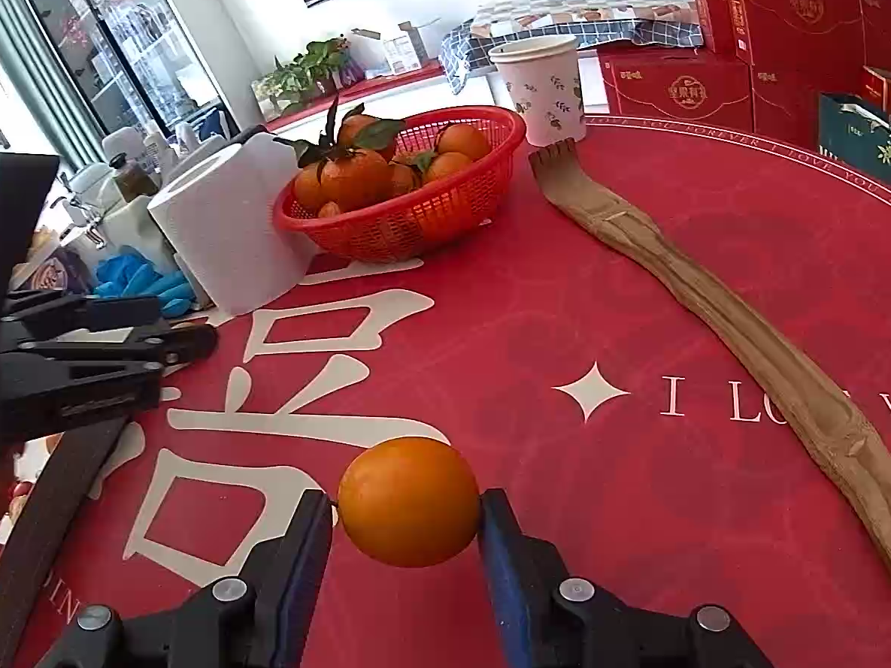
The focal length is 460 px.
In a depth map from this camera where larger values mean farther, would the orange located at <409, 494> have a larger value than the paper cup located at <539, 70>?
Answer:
no
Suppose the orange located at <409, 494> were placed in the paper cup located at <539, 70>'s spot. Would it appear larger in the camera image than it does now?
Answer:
no
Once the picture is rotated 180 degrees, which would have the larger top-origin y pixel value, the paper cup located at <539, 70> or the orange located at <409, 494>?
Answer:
the paper cup
